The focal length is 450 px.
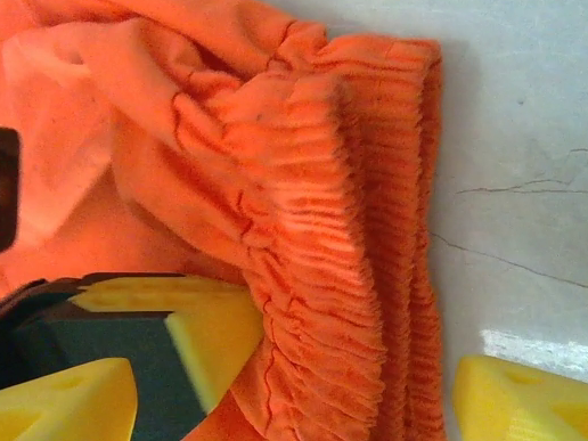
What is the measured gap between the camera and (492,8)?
0.340 ft

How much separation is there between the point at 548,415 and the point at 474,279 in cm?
6.1

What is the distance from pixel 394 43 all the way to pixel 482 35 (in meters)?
0.021

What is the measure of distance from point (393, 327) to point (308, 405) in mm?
33

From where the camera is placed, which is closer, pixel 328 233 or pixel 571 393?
pixel 571 393

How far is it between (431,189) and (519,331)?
0.045 meters

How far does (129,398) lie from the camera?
0.093 meters

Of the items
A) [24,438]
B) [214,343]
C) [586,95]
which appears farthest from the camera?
[214,343]

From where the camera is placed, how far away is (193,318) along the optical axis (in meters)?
0.135

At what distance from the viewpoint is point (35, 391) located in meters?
0.075

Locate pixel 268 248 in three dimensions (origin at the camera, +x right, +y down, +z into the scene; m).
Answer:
(-0.008, 0.008, 0.134)

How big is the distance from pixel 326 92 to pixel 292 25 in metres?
0.038

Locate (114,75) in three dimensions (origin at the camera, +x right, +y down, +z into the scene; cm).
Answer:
(-5.7, -4.6, 14.0)

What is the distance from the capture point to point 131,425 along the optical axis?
94 millimetres

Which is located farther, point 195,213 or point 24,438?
point 195,213

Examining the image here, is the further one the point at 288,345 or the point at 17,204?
the point at 17,204

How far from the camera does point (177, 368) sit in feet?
0.438

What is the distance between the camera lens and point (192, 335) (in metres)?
0.134

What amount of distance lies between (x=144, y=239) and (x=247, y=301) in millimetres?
71

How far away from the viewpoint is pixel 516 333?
0.122 metres

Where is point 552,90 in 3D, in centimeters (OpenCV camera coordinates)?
(5.8, -2.9, 10.1)

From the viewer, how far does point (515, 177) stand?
4.38 inches

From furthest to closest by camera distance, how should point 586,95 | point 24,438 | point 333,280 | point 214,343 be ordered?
point 214,343, point 333,280, point 586,95, point 24,438
